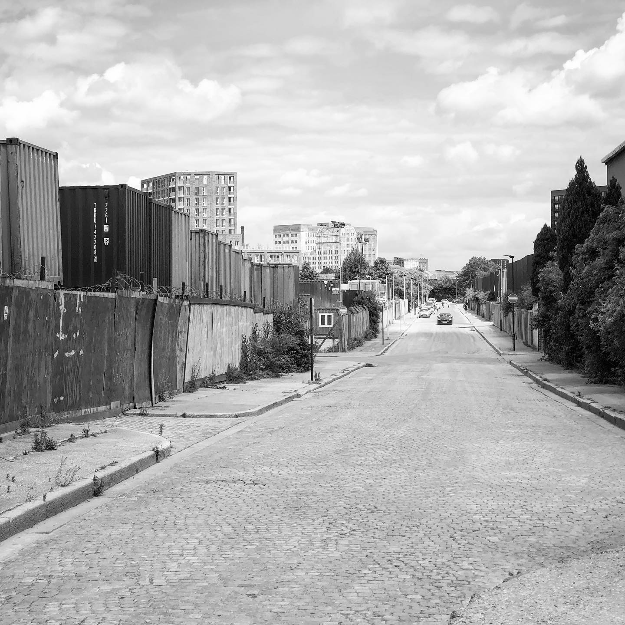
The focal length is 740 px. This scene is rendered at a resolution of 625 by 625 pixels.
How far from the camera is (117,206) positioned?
16031 millimetres

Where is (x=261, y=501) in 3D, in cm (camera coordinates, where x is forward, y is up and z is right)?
(763, -194, -53)

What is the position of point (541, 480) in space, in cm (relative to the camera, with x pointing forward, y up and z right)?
(865, -195, 266)

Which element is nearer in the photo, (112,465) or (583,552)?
(583,552)

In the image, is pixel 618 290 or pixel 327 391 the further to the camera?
pixel 327 391

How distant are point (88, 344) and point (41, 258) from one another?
1754 mm

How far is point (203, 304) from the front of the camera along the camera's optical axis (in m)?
19.9

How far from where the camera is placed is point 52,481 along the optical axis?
8.20 meters

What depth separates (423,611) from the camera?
4656mm

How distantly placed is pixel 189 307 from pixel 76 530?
1225 cm

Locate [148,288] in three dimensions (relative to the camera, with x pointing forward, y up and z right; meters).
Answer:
(17.16, 0.55, -3.79)

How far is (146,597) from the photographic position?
4.90 m

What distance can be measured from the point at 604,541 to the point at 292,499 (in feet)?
9.97

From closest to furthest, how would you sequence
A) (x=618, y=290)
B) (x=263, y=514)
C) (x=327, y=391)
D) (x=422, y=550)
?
(x=422, y=550)
(x=263, y=514)
(x=618, y=290)
(x=327, y=391)

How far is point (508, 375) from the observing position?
28.5 m

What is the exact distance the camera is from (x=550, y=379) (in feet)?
81.0

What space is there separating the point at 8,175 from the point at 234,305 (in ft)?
37.9

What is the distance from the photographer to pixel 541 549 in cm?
589

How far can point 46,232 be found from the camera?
13078 mm

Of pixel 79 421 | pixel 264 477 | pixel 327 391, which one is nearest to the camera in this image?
pixel 264 477

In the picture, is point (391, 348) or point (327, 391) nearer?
point (327, 391)

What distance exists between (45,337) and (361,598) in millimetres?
8505

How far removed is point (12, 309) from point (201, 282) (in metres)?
11.7
